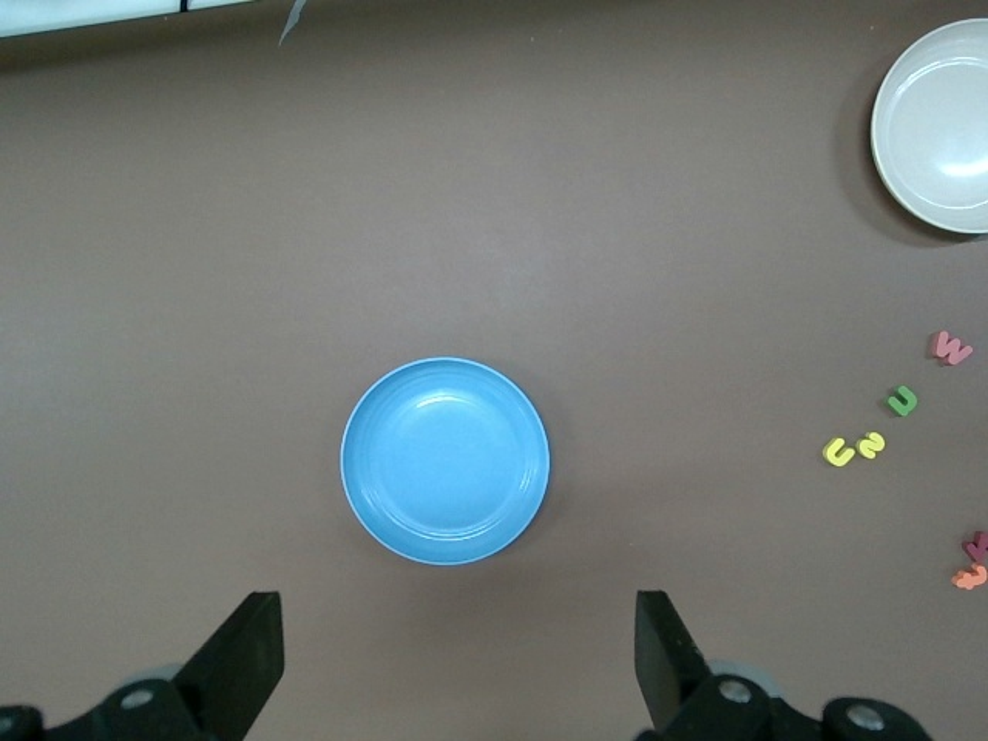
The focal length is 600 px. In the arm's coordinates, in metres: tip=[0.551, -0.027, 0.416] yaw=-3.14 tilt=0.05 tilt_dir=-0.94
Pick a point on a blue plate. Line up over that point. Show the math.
Blue plate: at (445, 460)
Going straight down, the gripper lands at: (500, 419)
Gap right in the picture ≈ -0.054 m
Gap up in the picture ≈ -0.039 m
Picture right, in the arm's axes = (cos(yaw), sin(yaw)) = (cos(-3.14), sin(-3.14)) = (-1.000, -0.002)
Picture up, in the arm's axes = (-sin(yaw), cos(yaw)) = (0.002, -1.000)
Move = gap right × picture right + gap up × picture up = -0.054 × (-1.000, -0.002) + (-0.039) × (0.002, -1.000) = (0.054, 0.039) m
Target = tip + move = (0.551, -0.027) + (0.054, 0.039) = (0.605, 0.012) m
Length of the move = √(0.054² + 0.039²) = 0.067 m
Lined up to begin with (within 0.02 m)? 0.067 ≥ 0.02, so no
